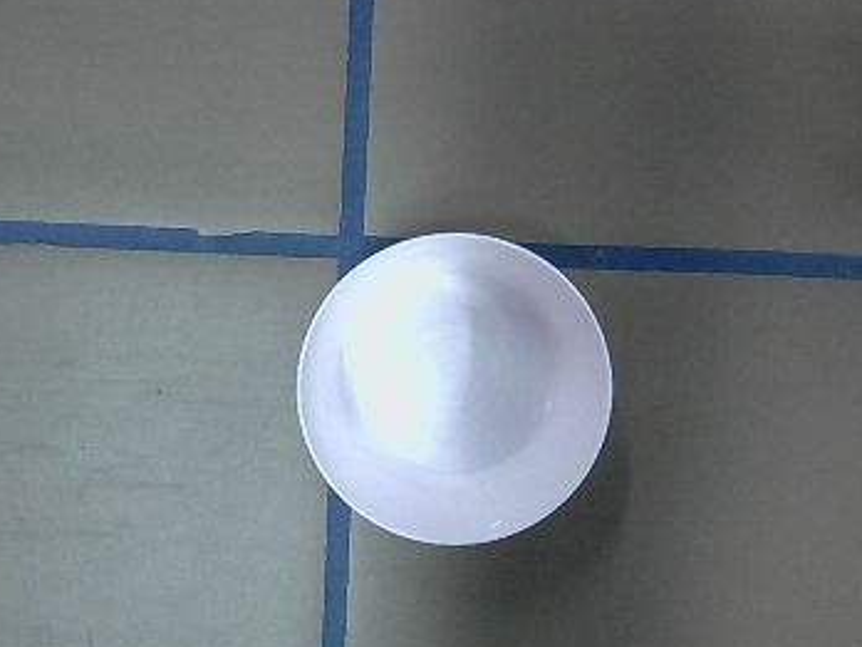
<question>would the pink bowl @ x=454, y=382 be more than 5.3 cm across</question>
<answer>Yes</answer>
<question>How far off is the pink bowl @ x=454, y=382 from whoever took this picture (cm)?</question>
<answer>47.1 cm</answer>
